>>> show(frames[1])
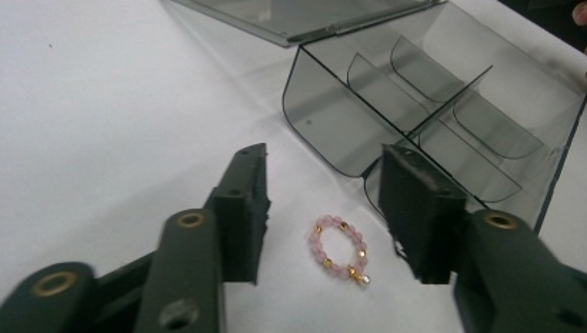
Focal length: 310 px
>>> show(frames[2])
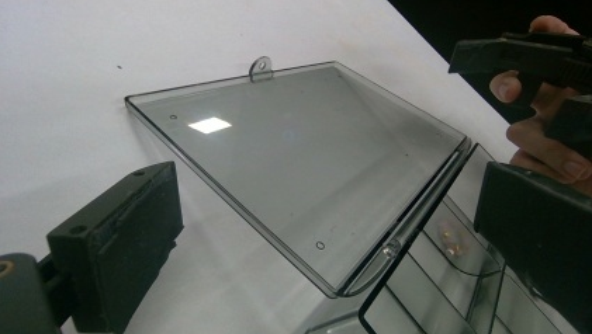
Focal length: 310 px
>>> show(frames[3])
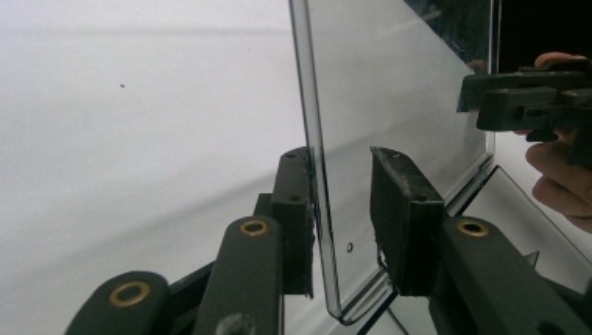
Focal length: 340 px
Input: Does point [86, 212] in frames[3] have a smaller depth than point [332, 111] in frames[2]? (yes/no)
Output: Yes.
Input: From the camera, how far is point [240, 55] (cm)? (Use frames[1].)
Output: 19 centimetres.
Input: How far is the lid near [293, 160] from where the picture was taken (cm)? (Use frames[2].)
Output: 17 centimetres.
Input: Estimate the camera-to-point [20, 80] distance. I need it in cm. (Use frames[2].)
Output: 12 centimetres.
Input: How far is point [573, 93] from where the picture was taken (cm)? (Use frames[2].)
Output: 23 centimetres.
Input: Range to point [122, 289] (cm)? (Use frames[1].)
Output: 6 centimetres.
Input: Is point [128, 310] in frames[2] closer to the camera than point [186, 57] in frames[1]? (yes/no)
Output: Yes.
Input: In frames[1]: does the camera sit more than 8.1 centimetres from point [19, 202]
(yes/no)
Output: Yes.
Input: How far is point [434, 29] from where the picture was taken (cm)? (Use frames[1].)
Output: 26 centimetres.
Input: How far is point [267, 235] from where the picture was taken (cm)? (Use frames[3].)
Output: 7 centimetres.
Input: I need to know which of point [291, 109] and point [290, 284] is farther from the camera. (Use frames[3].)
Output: Point [291, 109].
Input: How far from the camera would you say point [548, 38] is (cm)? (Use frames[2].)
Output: 23 centimetres.
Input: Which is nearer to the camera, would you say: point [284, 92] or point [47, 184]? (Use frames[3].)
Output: Point [47, 184].
